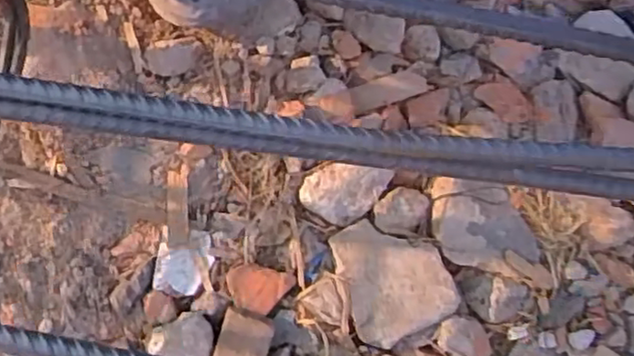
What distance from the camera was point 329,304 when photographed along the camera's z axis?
0.40 metres

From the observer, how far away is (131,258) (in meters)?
0.41

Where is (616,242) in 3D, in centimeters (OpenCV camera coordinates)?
(17.6, 3.8, 41.9)

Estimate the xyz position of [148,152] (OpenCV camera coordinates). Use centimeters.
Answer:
(-10.6, -1.6, 42.8)

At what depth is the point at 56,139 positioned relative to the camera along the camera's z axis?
42.2cm

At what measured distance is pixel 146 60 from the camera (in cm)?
44.6

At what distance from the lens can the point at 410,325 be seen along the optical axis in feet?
1.31

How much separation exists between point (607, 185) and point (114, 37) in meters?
0.31

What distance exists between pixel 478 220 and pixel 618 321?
0.326 feet

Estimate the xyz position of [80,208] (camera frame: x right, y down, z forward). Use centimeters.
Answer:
(-14.6, 1.9, 41.6)

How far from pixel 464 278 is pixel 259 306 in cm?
12.6

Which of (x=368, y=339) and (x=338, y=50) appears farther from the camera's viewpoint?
(x=338, y=50)

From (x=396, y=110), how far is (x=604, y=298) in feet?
0.54

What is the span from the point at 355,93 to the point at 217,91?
0.289 ft

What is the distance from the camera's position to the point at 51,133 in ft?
1.39

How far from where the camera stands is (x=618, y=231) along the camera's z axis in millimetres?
417

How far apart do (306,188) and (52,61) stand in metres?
0.18

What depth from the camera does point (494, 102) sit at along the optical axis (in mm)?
445

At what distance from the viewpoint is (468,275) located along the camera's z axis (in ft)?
1.39

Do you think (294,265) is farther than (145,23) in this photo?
No

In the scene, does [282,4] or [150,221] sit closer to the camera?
[150,221]
